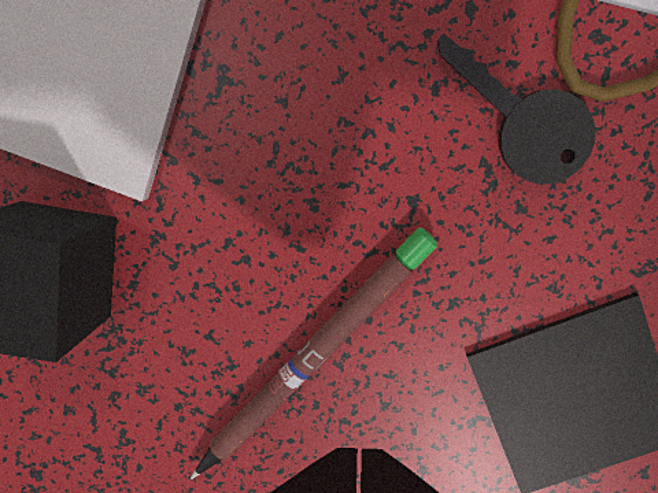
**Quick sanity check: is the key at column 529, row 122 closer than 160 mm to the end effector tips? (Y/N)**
Y

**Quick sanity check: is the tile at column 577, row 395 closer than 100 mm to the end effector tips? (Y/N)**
Y

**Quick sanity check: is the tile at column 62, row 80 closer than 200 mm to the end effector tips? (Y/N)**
Y

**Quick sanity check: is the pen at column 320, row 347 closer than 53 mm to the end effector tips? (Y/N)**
Y

